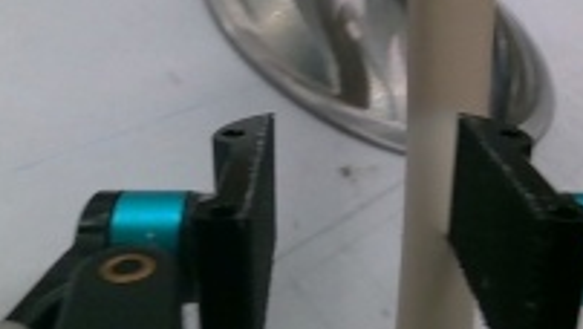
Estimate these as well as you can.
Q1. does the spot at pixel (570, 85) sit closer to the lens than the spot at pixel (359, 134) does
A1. No.

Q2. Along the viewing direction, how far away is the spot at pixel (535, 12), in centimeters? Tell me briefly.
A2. Roughly 30.0 cm from the viewpoint.

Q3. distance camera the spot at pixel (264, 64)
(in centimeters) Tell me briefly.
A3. Its depth is about 19.7 cm.

